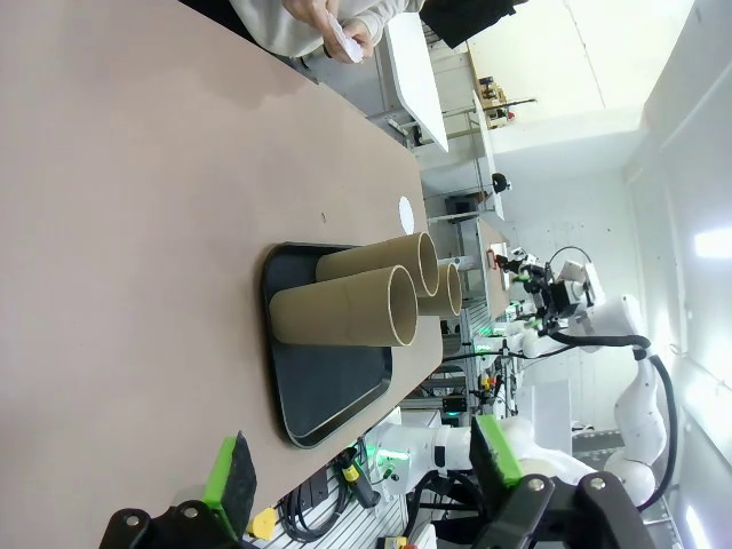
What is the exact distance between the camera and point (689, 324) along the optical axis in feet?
10.78

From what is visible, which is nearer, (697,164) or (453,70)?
(697,164)

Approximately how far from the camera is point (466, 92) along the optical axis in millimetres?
4011

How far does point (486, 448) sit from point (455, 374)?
2.61 metres

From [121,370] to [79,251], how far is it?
0.10m

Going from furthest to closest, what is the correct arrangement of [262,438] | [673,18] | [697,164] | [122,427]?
[673,18] → [697,164] → [262,438] → [122,427]

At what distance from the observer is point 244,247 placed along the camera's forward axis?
456 mm

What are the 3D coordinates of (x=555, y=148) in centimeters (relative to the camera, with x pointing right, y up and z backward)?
(195.4, 135.7, -386.8)

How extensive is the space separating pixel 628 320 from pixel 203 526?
88.8cm

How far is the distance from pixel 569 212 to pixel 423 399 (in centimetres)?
384.1

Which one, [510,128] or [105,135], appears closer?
[105,135]

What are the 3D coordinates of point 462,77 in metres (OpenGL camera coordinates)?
(1.033, 2.179, -4.050)

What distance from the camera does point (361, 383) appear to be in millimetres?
675

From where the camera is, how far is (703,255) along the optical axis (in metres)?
2.85

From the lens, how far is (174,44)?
1.195ft

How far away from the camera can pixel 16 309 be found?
8.46 inches

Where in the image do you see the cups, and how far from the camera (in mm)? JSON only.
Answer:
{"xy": [344, 315], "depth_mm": 423}

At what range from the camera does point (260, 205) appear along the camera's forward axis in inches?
19.21
